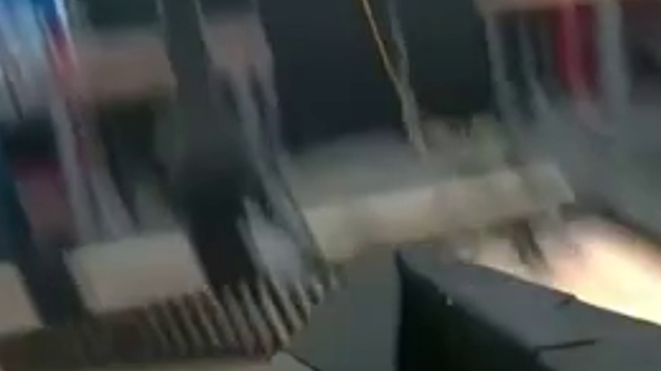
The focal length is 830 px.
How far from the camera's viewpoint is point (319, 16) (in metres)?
4.57

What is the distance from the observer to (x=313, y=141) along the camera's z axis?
4778 millimetres

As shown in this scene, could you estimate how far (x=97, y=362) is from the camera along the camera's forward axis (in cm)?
65.0

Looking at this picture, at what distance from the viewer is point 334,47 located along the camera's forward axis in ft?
15.15

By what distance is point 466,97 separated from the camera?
4.60 metres

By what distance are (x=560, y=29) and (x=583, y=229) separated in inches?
151.37

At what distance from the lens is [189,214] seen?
0.76 meters

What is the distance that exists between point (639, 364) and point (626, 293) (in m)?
0.63

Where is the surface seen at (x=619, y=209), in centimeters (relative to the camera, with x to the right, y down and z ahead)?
(27.6, 2.2, 79.7)

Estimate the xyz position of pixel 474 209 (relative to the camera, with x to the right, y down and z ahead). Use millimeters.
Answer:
(149, 24, 863)

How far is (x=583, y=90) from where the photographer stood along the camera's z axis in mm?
4477

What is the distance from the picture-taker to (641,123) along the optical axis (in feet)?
11.36

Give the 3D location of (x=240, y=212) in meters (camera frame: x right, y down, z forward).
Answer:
(-0.085, 0.024, 0.773)

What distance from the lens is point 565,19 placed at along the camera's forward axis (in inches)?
172.96
